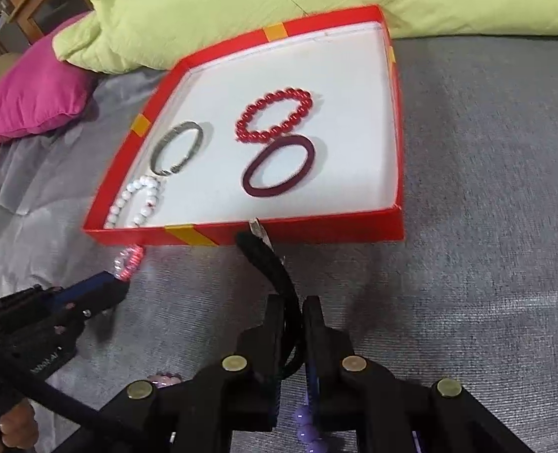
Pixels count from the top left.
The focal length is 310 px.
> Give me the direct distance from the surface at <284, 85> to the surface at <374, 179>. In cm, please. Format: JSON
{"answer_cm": 14.7}
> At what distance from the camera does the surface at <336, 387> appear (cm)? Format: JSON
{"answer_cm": 7.4}
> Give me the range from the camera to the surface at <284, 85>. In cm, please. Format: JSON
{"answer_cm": 26.6}
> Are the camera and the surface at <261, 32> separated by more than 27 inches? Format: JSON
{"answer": false}
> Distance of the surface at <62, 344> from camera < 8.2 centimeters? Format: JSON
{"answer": false}
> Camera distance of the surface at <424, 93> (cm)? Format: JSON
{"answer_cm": 20.9}
